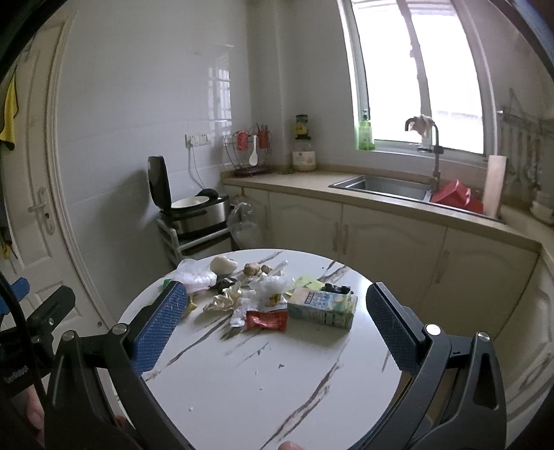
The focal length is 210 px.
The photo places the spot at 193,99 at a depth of one hundred seventeen centimetres.
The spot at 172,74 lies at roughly one hundred two centimetres from the camera.
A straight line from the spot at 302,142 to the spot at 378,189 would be sixty-five centimetres long.
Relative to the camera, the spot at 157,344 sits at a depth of seven centimetres.
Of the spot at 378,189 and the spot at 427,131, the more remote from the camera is the spot at 378,189.
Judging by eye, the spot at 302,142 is one hundred forty-five centimetres from the camera.
